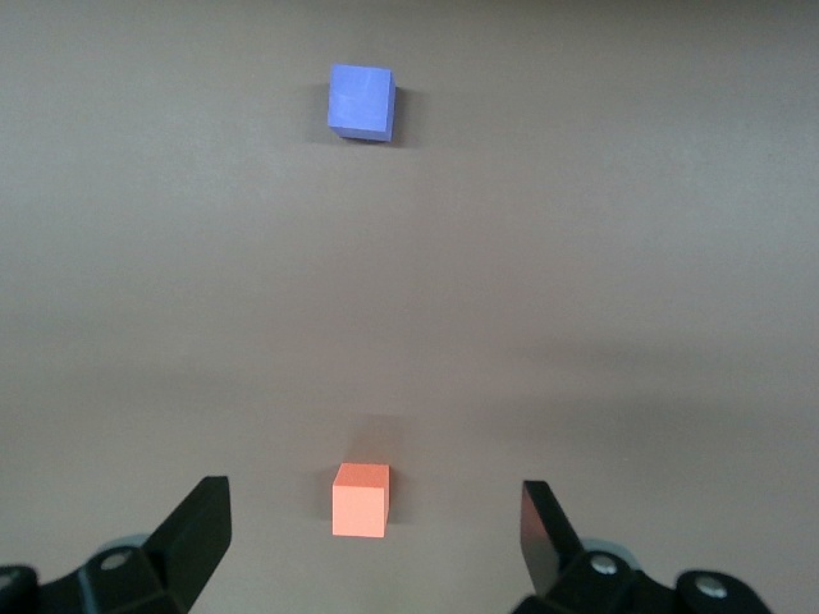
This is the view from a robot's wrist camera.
if the fingers only open to 10 centimeters, is the bright orange block at (362, 485) narrow enough for them? (yes/no)
Answer: Yes.
To put the blue block at (362, 90) at the bright orange block at (362, 485), which way in the frame must it move? Answer with up or down.
Answer: Down.
